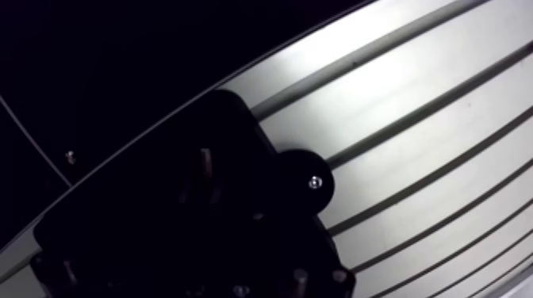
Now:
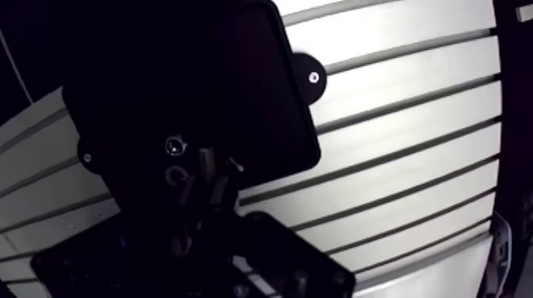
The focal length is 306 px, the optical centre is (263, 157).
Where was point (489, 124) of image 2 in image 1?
out of view
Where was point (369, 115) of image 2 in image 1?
[396, 196]
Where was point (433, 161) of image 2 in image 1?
[479, 219]
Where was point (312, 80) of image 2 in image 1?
[314, 186]
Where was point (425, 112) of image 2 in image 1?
[467, 172]
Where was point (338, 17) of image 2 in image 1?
[334, 88]
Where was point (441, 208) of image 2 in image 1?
[490, 257]
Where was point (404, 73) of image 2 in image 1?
[436, 136]
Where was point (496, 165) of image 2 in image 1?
out of view
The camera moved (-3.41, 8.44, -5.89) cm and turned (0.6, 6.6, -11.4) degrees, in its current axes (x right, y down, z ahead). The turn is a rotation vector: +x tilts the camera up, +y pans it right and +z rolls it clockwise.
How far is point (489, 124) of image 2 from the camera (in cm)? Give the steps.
In image 1: out of view, so can't triangulate
Estimated depth ≈ 27.2 cm
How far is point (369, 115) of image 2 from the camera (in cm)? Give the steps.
In image 1: (396, 196)
Lens distortion: too large to triangulate
Estimated depth ≈ 26.6 cm
